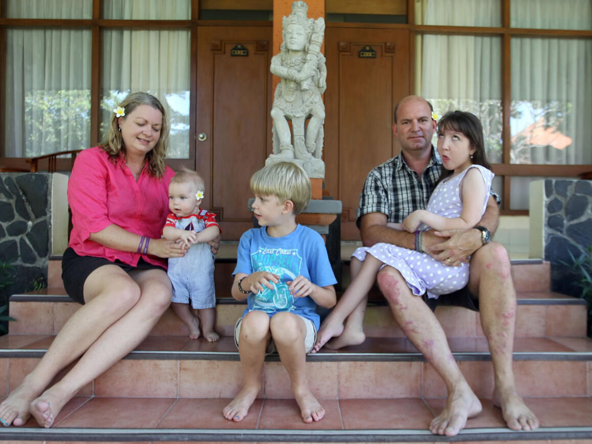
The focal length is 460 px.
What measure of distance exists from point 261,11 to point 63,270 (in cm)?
364

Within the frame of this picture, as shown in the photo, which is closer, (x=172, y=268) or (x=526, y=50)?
(x=172, y=268)

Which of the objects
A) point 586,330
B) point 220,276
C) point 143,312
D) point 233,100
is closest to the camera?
point 143,312

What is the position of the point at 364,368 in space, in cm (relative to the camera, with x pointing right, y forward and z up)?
(30, 204, -64)

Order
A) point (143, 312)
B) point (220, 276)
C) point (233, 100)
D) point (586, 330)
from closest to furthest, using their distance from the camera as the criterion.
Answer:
point (143, 312) < point (586, 330) < point (220, 276) < point (233, 100)

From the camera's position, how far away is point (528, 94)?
5252mm

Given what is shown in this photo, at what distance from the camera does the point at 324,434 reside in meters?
1.67

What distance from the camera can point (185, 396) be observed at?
203 cm

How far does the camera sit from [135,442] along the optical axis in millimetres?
1643

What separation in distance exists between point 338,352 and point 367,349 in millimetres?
163

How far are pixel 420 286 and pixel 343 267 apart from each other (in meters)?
1.22

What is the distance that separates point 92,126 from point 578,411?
4872mm

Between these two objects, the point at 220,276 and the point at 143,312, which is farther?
the point at 220,276

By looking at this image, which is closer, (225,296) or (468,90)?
(225,296)

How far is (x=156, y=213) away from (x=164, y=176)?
209mm

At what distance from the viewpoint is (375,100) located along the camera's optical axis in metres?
4.83

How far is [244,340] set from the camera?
1.78 meters

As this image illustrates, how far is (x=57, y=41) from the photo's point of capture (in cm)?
506

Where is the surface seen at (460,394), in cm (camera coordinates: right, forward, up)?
(62, 176, -65)

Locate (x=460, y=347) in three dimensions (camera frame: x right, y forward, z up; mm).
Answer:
(776, 2200, -594)

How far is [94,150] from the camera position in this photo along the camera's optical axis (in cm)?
223

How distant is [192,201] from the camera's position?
224 centimetres

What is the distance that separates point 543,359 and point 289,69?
2002mm
